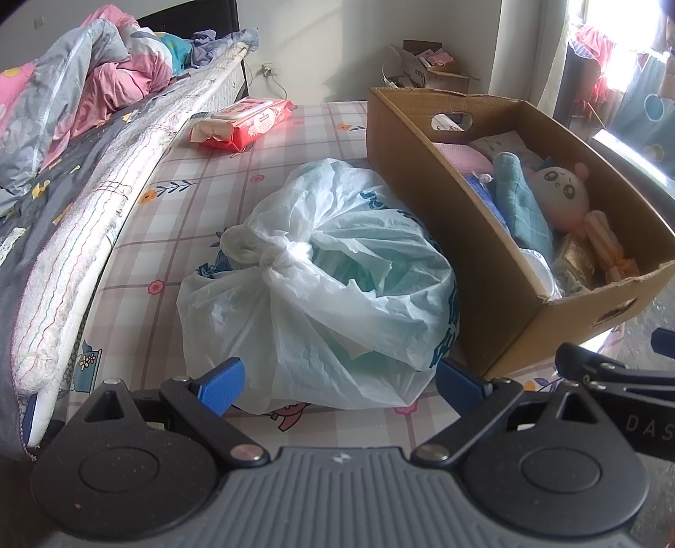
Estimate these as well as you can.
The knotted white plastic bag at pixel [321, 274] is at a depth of 190 millimetres.
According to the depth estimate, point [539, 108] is 1267 millimetres from the camera.
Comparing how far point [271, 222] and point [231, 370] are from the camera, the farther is point [271, 222].
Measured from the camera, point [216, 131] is 475 millimetres away.
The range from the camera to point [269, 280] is 193 millimetres.
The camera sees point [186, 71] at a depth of 1006 millimetres.
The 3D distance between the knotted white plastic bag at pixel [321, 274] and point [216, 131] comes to 442 millimetres.
